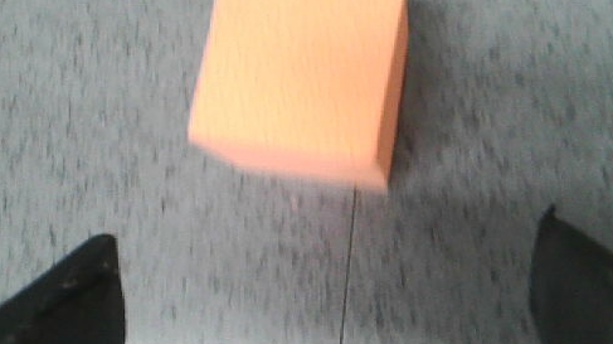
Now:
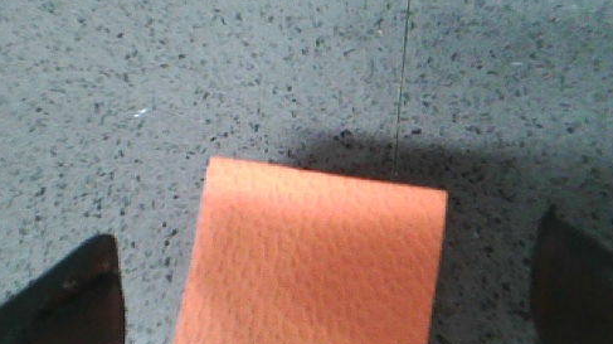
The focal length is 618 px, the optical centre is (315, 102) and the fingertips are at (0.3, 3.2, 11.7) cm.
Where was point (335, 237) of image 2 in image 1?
[319, 9]
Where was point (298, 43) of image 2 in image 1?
out of view
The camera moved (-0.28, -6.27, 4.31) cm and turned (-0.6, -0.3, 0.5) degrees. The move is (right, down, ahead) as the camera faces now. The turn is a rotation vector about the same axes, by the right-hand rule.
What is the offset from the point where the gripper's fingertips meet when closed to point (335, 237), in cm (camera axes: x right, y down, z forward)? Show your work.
Same point in image 1: (319, 9)
Lens distortion: small
Corrected for the turn = (319, 9) rotated by (0.6, 0.3, -0.5) degrees = (321, 2)
Disparity in y = 2 - 237 = -235 px
Pixels from centre = 2 - 102 = -100 px
Depth = (focal length * move down - pixels from centre * move ahead) / disparity = (618 * (-6.27) - (-100) * 4.31) / (-235) = (-3874.86 - (-431)) / (-235) = -3443.86 / (-235) = 14.7 cm
Right of the camera = (x - centre x) * depth / focal length = (335 - 315) * 14.7 / 618 = 0.5 cm
Down from the camera = (y - centre y) * depth / focal length = (237 - 102) * 14.7 / 618 = 3.2 cm
Offset = (right, down, depth) - fingertips = (0.5, 3.2, 14.7) - (0.3, 3.2, 11.7) = (0.2, 0.0, 3.0) cm
Would closing now pinch that exact spot? no
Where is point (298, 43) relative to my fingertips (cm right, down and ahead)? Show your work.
Same point in image 1: out of view, so can't triangulate
Depth: about 22.8 cm
Right of the camera = (x - centre x) * depth / focal length = (298 - 315) * 22.8 / 618 = -0.6 cm
Down from the camera = (y - centre y) * depth / focal length = (43 - 102) * 22.8 / 618 = -2.2 cm
Offset = (right, down, depth) - fingertips = (-0.6, -2.2, 22.8) - (0.3, 3.2, 11.7) = (-0.9, -5.4, 11.1) cm
Would closing now pinch that exact spot? no
